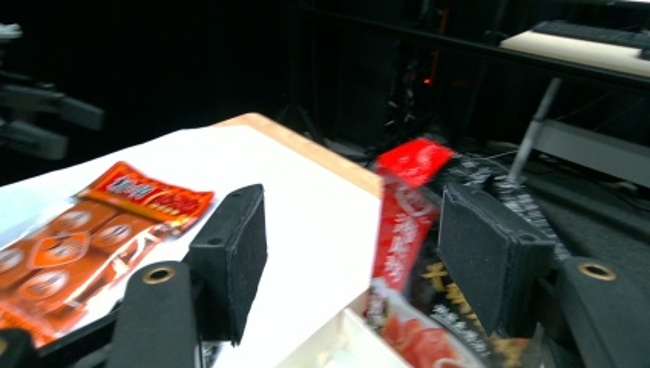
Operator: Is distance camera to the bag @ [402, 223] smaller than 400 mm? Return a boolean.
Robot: True
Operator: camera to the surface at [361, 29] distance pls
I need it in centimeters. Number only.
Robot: 123.4
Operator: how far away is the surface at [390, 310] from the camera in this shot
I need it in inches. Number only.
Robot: 10.7
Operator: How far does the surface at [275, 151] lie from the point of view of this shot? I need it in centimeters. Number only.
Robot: 61.1
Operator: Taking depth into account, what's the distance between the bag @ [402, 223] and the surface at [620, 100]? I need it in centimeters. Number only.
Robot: 189.1
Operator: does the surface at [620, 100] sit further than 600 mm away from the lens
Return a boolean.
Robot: True
